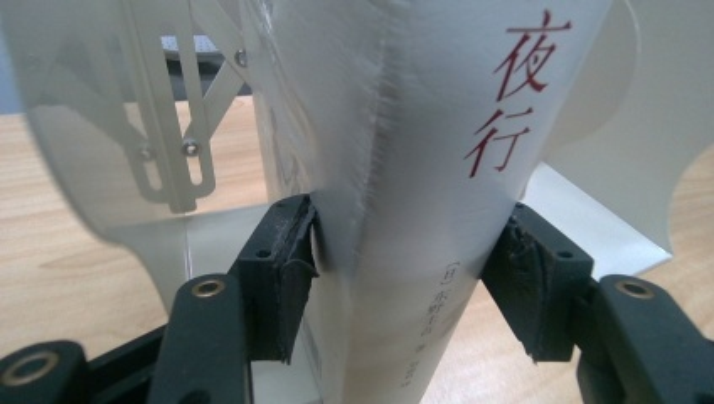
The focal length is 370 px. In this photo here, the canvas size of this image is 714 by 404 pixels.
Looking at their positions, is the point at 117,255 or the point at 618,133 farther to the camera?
the point at 618,133

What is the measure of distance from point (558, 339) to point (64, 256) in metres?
0.244

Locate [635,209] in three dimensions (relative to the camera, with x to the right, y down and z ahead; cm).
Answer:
(20.9, 0.5, 27.2)

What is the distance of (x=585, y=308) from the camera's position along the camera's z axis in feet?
0.229

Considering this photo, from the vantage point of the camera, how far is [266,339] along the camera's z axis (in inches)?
2.94

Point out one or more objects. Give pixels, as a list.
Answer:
- white book (421, 169)

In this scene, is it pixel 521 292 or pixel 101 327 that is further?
pixel 101 327

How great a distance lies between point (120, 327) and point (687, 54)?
35.9 cm

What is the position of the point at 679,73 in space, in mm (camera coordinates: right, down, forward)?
(204, -82, 230)

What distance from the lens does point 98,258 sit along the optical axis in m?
0.206

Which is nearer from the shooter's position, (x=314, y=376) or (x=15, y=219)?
(x=314, y=376)

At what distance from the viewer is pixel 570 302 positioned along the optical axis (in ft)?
0.240

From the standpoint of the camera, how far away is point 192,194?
22.9 centimetres

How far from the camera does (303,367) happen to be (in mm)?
173

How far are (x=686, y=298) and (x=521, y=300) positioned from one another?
234 mm

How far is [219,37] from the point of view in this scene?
0.595 ft

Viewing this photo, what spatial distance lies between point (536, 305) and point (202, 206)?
0.729 ft

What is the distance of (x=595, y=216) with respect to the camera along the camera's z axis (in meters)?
0.283
